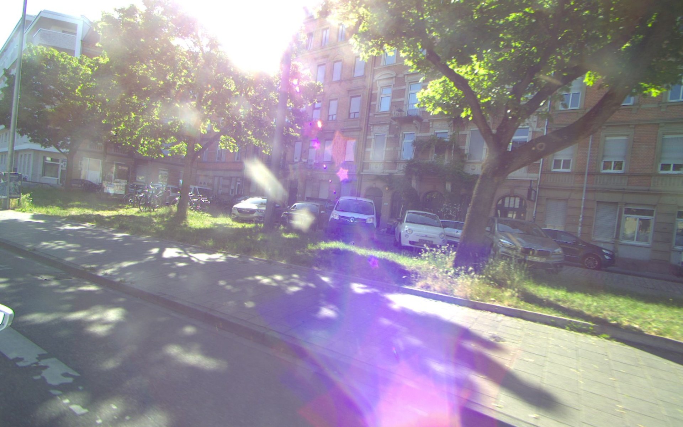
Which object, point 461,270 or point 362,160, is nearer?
point 461,270

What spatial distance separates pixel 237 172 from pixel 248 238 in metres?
31.1

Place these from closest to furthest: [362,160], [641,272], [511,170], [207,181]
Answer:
[511,170], [641,272], [362,160], [207,181]

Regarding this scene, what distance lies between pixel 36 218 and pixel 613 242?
25005 mm

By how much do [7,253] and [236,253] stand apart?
4.38 metres

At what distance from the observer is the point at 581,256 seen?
53.2 feet

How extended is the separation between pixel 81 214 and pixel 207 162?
32098 millimetres

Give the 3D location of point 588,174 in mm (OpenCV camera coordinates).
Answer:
(13470, -2558, 19220)

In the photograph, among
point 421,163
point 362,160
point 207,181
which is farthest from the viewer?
point 207,181

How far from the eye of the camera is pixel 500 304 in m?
5.73

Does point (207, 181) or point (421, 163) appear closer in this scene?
point (421, 163)

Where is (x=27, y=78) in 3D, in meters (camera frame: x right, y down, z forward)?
(-22.73, -10.06, 25.29)

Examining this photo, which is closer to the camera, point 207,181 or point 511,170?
point 511,170

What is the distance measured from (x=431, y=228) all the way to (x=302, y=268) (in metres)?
6.08

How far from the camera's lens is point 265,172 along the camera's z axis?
120 ft

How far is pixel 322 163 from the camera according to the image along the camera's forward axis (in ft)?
104

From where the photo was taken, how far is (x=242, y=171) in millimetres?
39254

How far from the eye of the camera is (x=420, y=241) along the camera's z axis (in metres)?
11.7

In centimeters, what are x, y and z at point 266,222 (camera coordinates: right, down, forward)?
(-268, 0, 1226)

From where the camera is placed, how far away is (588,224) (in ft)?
62.9

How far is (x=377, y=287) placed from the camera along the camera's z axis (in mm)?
6519

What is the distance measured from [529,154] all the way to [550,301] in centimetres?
274

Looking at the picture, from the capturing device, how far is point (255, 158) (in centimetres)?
3872
